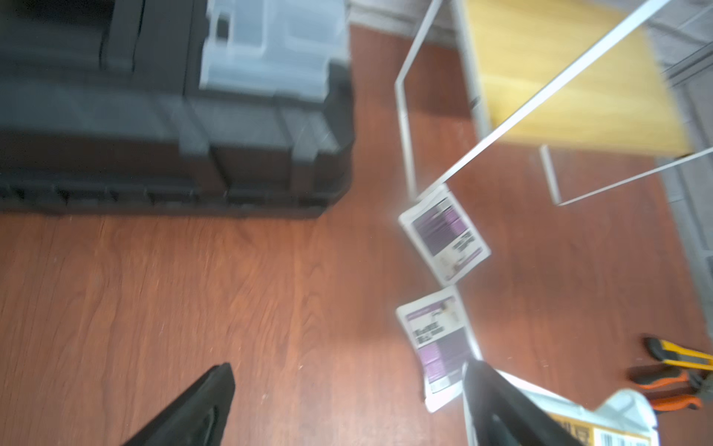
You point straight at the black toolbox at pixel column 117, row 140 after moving 142 mm to the left and 65 mm up.
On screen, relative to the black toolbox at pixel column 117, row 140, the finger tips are lower.
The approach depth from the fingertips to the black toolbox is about 96 mm.
